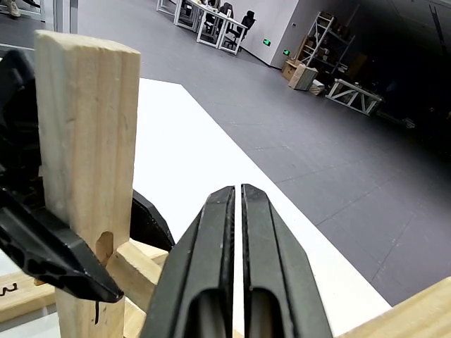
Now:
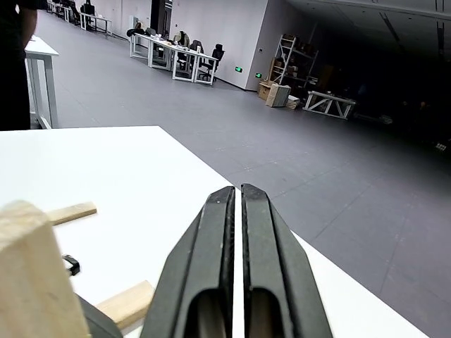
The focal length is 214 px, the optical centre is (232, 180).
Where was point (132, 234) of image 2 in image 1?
[145, 187]
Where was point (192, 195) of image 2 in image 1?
[207, 160]
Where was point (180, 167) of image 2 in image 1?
[198, 130]
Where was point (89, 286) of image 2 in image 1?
hidden
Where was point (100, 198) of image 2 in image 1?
hidden
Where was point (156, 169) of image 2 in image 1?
[174, 128]
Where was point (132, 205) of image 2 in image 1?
[147, 159]
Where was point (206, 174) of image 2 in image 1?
[224, 143]
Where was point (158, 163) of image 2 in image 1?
[177, 123]
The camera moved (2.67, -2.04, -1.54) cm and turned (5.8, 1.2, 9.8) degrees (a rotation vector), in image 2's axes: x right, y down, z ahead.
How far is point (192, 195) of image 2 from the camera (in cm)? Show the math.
Match in image 1: (207, 160)
Lens distortion: small
With the camera's turn undone = (207, 160) rotated by (-5.8, -1.2, -9.8) degrees = (201, 187)
Shift in x = 201 - 192 = 9 px, too small to triangulate
Depth ~ 51.7 cm
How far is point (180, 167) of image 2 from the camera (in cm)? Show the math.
Match in image 1: (198, 130)
Lens distortion: small
With the camera's turn undone = (198, 130) rotated by (-5.8, -1.2, -9.8) degrees = (188, 159)
Shift in x = 188 - 180 = 8 px, too small to triangulate
Depth ~ 61.6 cm
